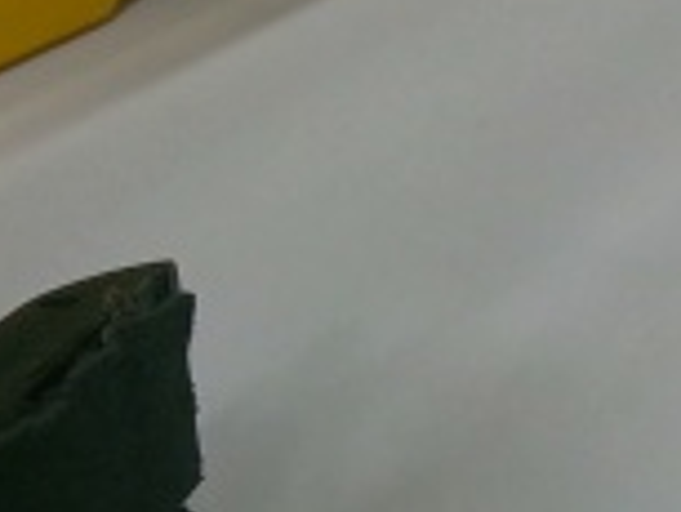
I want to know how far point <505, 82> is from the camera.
20.4 centimeters
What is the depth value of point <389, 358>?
16.2 centimeters
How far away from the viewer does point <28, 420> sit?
7.4 centimeters
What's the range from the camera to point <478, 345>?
16.1 centimeters
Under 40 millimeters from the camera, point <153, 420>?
nope
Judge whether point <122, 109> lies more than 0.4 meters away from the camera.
nope
